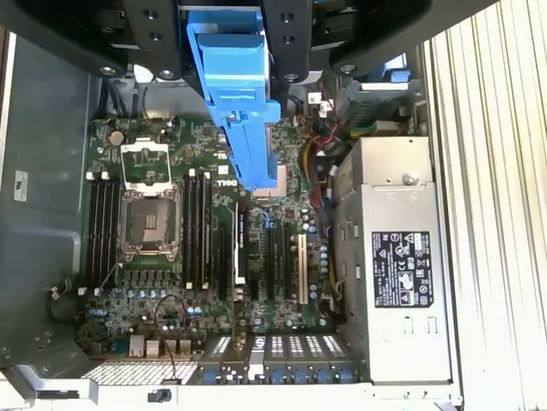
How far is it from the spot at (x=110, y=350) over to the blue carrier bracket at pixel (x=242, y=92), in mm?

I get 429 mm.

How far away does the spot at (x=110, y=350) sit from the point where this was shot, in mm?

The camera is 428 mm from the spot at (x=110, y=350).

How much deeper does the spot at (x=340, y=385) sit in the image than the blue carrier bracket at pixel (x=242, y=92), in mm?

Something like 165 mm.

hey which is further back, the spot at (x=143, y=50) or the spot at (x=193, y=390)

Farther: the spot at (x=193, y=390)

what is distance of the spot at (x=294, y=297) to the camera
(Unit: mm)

It's about 435 mm away.

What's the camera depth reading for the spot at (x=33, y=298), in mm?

Approximately 367 mm.

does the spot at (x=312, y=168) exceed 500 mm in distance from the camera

No.

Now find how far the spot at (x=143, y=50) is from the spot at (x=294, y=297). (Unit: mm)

Just about 382 mm.

